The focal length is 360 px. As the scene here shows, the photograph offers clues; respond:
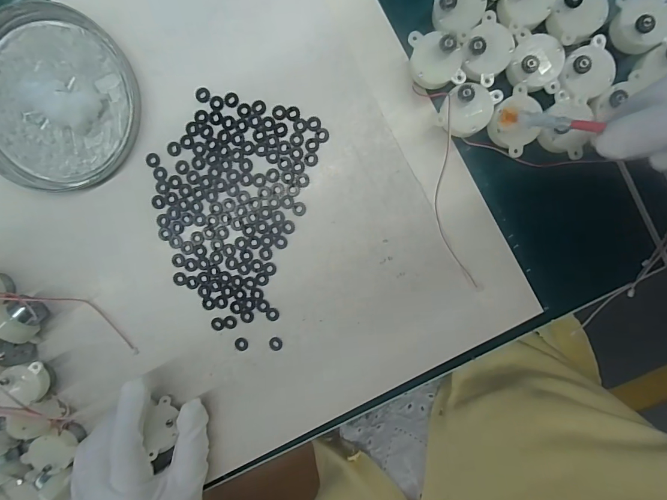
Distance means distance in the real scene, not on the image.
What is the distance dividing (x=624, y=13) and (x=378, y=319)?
25.6 cm

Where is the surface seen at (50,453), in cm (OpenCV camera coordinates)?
(-21.8, 15.7, 27.7)

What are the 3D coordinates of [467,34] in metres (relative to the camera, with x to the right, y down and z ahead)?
(0.086, -0.138, 0.230)

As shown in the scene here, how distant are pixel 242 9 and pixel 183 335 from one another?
25.0 centimetres

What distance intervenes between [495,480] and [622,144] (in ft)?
0.659

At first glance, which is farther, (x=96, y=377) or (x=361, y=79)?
(x=96, y=377)

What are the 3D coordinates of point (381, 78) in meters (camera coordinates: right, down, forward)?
(0.035, -0.124, 0.260)

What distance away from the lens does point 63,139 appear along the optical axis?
0.278 metres

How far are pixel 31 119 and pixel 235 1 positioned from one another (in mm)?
180

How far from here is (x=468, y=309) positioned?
272 mm

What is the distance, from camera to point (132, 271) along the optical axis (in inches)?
11.49

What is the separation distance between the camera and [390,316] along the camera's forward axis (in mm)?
277

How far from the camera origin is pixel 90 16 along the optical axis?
259 millimetres

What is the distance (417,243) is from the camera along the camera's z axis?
0.894 ft

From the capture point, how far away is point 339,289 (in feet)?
0.914

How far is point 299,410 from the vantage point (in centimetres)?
29.3

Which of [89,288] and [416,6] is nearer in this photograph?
[416,6]

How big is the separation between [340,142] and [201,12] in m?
0.138

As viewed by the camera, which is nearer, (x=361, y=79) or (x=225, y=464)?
(x=361, y=79)

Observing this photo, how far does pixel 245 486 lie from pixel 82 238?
32.1cm

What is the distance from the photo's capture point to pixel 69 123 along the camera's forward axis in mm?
268
